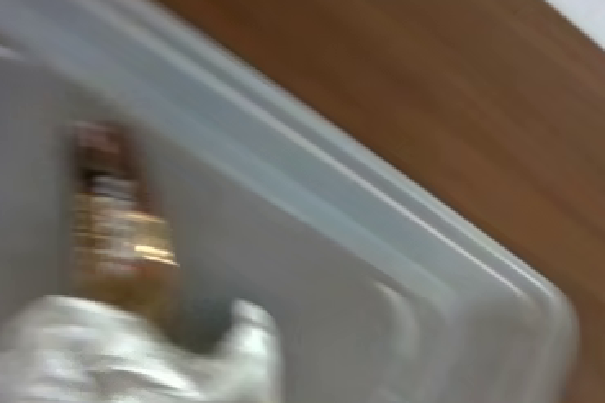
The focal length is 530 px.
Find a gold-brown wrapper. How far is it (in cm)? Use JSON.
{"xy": [121, 228], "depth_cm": 24.7}
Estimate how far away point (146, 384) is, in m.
0.230
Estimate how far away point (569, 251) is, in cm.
34.3
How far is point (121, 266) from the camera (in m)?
0.245
